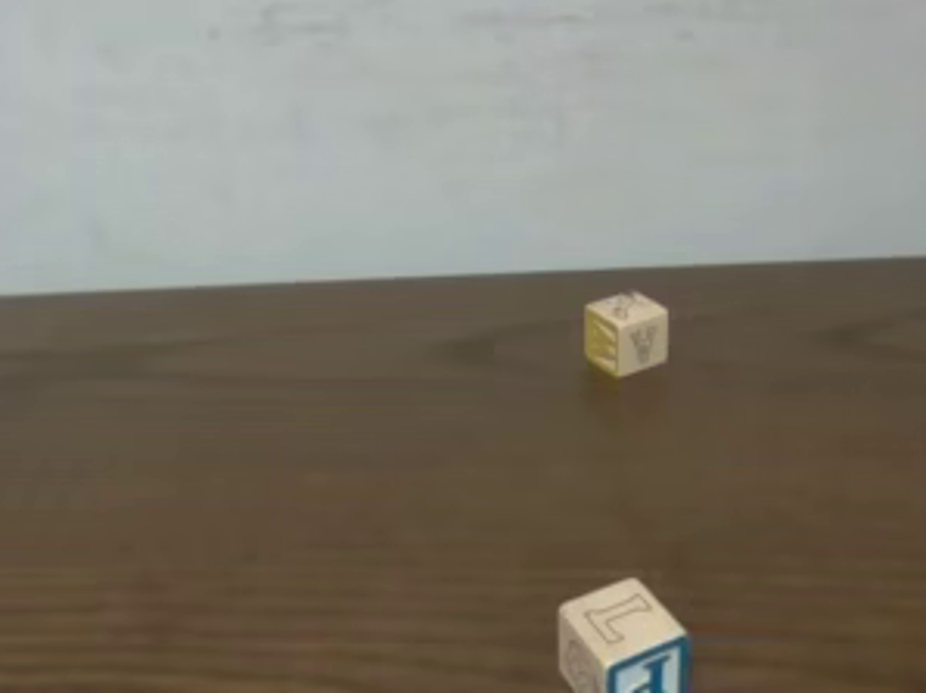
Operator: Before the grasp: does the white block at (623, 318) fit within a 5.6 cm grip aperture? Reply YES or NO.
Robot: YES
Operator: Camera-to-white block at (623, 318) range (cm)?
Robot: about 49.3 cm
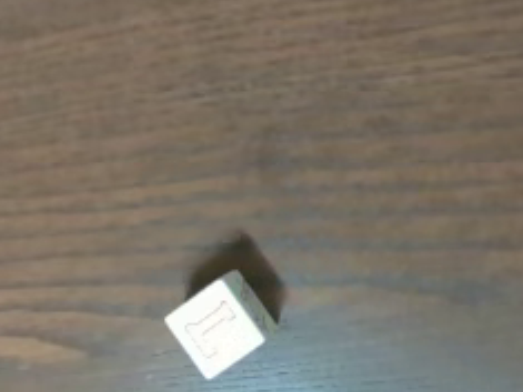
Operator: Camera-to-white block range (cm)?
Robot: about 28.2 cm
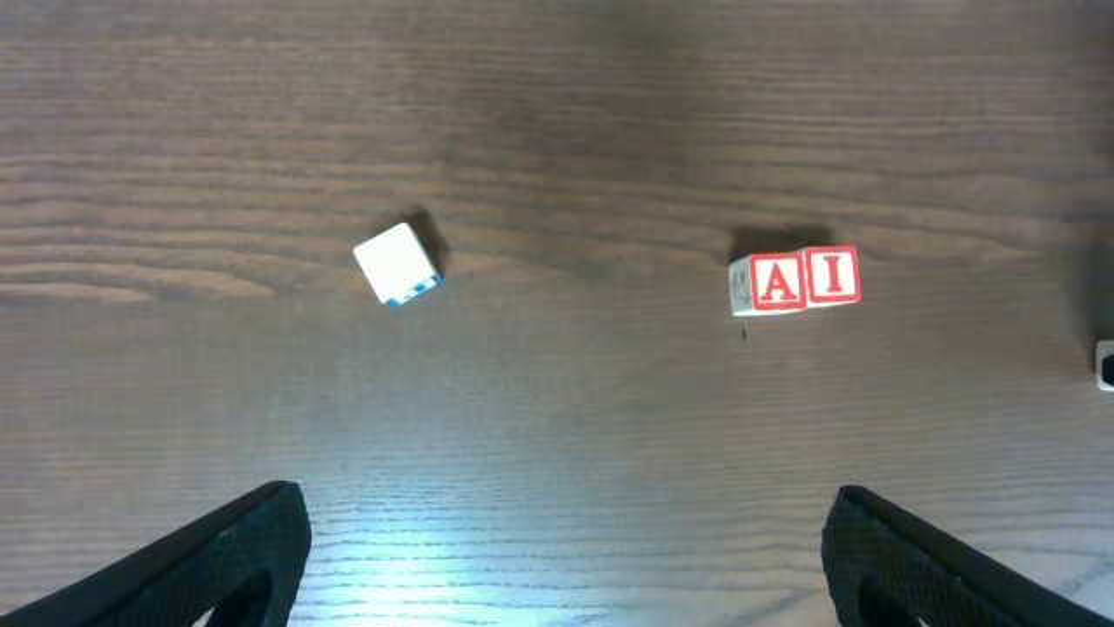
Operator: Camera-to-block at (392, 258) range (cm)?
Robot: about 27.6 cm
